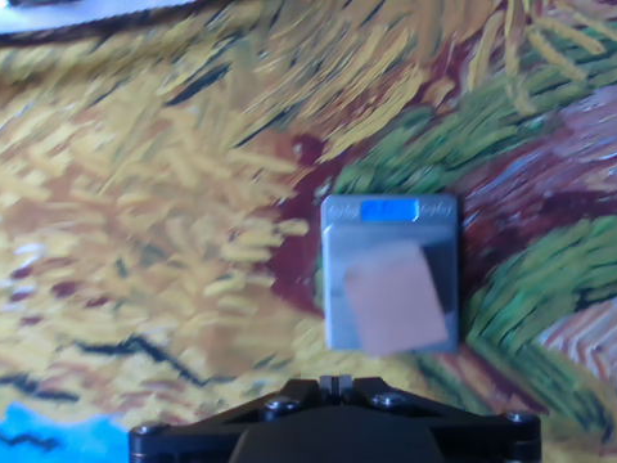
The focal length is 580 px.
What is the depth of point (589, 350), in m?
0.449
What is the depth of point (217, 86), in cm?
44.3
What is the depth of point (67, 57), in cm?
43.2
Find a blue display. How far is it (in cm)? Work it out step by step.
Location: (381, 210)
Edge pixels: (361, 210), (418, 210)
Size in pixels = 418 - 361 = 57 px
Actual size: about 4.2 cm
Distance from the camera = focal length * actual size / size in pixels = 580 * 4.2 / 57 = 42.7 cm
